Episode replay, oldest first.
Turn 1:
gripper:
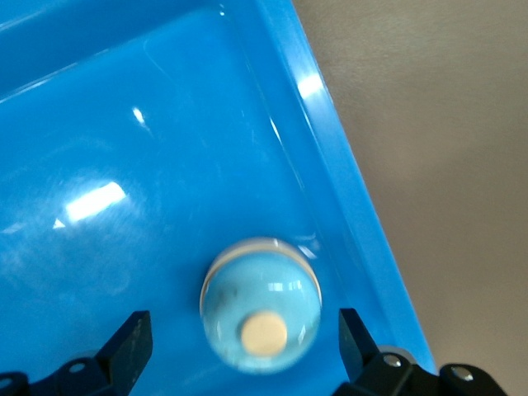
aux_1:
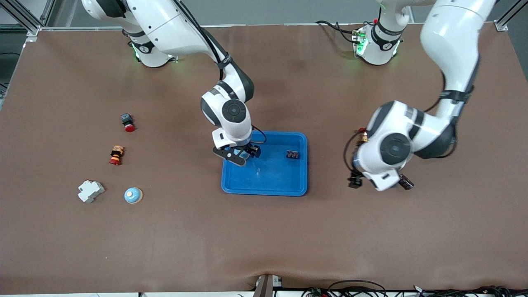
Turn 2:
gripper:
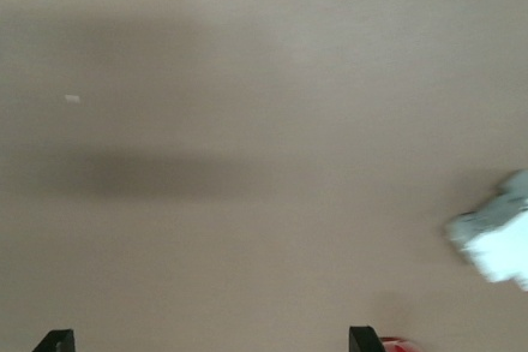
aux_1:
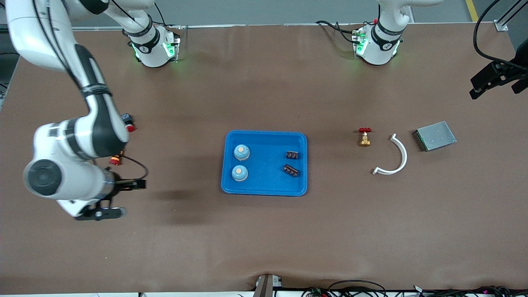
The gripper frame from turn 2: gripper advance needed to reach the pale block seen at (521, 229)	17cm.
